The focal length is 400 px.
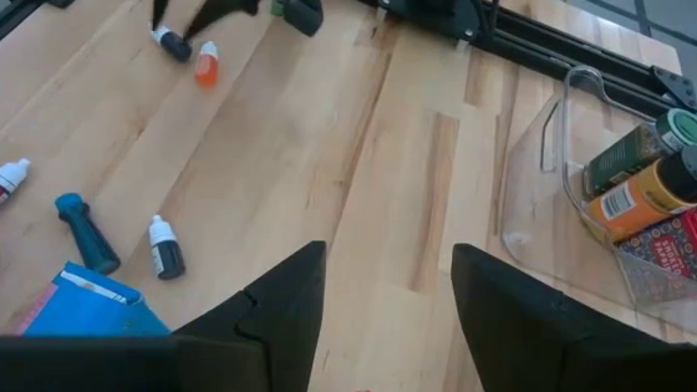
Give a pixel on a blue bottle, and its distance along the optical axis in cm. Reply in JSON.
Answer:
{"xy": [82, 230], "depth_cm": 28.5}

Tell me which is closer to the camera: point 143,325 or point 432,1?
point 143,325

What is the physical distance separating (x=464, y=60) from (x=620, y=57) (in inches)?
9.44

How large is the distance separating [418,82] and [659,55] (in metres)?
0.426

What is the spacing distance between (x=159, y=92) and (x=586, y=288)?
1.428 feet

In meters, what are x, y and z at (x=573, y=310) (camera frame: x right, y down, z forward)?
(0.038, 0.019, 0.067)

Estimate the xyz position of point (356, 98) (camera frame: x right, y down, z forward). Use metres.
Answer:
(0.009, -0.101, 0.418)

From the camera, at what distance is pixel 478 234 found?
14.74 inches

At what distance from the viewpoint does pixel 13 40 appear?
0.362 meters

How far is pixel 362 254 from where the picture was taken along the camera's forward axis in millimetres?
340

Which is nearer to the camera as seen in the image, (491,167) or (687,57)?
(491,167)

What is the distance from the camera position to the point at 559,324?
0.204ft

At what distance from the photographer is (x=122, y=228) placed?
307mm

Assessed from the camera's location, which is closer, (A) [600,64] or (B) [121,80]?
(B) [121,80]

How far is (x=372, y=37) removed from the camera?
468 millimetres

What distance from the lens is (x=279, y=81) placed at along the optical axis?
406mm

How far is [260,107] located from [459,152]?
0.674 feet

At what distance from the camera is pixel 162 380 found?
0.117ft
